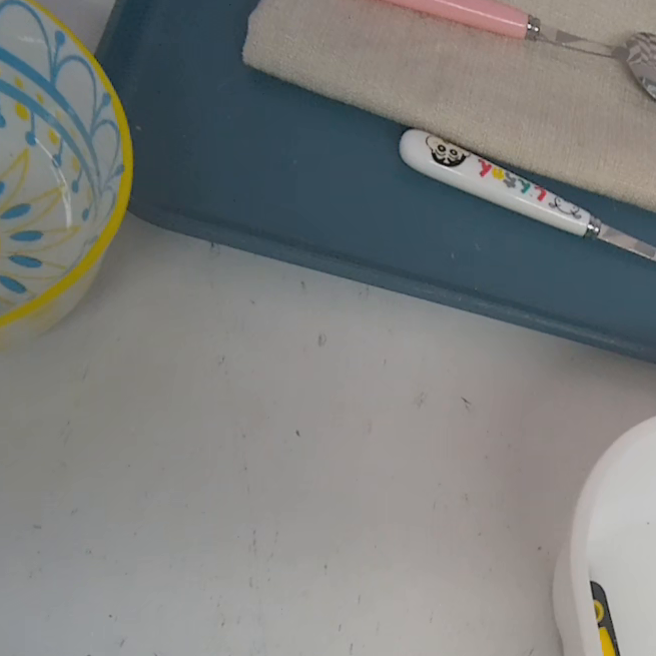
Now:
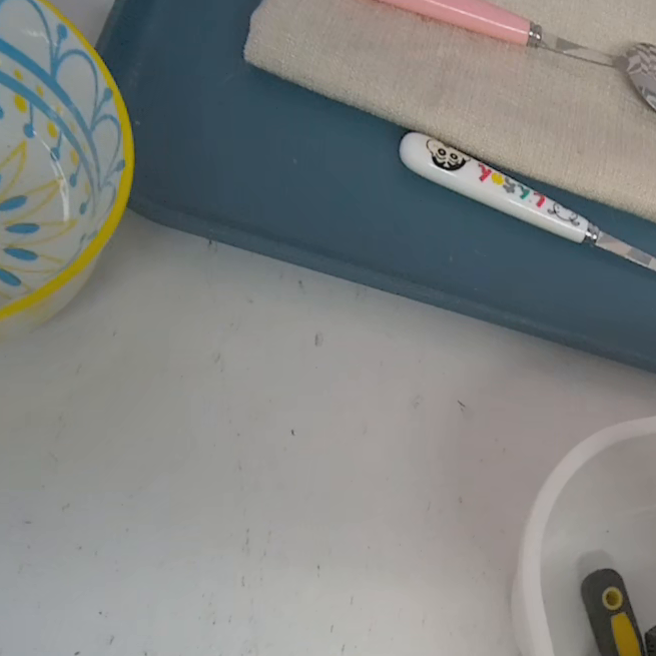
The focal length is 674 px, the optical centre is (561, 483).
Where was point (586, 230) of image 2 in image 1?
[588, 223]
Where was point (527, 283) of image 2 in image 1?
[529, 278]
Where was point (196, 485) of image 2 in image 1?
[203, 487]
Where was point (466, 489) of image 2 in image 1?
[472, 485]
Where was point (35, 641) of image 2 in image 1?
[46, 645]
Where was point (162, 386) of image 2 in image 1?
[167, 389]
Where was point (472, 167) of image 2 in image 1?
[472, 163]
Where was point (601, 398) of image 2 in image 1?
[606, 391]
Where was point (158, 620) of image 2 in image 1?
[167, 622]
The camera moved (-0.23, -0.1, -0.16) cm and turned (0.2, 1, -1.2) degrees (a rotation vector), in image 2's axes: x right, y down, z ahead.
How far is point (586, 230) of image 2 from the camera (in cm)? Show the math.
Match in image 1: (588, 223)
Lens distortion: small, but non-square pixels can throw off triangulation
Depth ≈ 31.5 cm
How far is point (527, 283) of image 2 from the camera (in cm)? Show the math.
Match in image 1: (529, 278)
Lens distortion: small, but non-square pixels can throw off triangulation
Depth ≈ 31.1 cm
